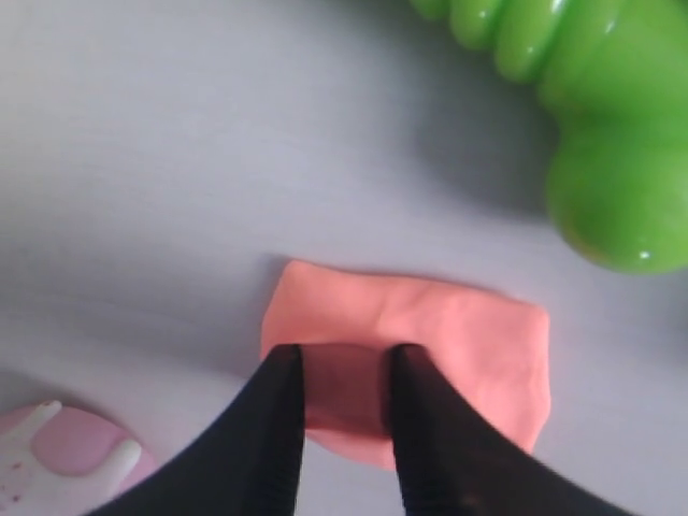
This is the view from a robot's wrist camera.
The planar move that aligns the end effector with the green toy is four centimetres right and seven centimetres up.
